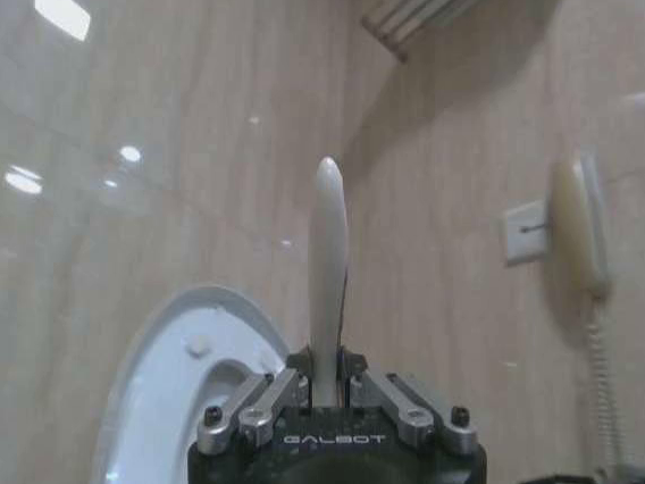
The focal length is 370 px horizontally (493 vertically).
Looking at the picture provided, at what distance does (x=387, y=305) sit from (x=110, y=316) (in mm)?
673

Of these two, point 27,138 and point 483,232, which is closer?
point 27,138

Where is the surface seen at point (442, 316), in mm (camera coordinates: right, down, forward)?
(286, 135, 898)

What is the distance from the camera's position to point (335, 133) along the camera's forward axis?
1313mm

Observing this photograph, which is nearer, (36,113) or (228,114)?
(36,113)

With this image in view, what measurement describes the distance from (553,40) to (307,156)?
0.687 meters

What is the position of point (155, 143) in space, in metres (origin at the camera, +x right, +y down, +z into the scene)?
(-0.388, -0.170, 0.841)

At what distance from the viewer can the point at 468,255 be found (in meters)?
0.885

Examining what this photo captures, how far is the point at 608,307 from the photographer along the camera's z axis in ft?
2.127

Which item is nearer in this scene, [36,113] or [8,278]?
[8,278]

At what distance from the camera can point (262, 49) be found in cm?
114.6

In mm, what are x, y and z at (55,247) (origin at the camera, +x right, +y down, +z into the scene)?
(-503, 7, 673)

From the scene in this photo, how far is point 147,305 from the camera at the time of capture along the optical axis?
2.533 ft

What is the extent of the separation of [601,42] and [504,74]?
198 mm

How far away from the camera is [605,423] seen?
597 mm

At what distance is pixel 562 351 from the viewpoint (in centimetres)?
69.5

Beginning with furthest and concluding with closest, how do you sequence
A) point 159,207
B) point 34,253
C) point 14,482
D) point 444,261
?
point 444,261 → point 159,207 → point 34,253 → point 14,482

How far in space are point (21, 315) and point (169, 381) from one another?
1.104 ft

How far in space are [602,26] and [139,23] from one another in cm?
101.7

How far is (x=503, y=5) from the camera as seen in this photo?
982 millimetres

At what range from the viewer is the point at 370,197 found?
1176 mm

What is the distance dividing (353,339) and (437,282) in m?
0.282

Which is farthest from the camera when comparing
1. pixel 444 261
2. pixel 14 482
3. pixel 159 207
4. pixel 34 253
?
pixel 444 261
